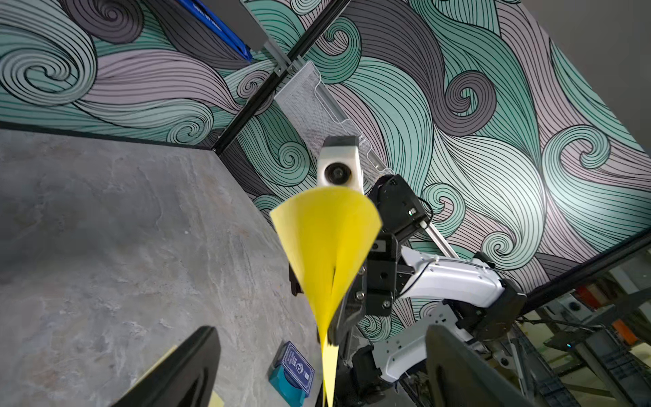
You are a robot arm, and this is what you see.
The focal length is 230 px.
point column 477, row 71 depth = 0.652 m
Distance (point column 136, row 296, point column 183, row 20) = 0.505 m
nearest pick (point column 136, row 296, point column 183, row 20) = Point column 136, row 296
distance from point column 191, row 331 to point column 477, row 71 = 0.916 m
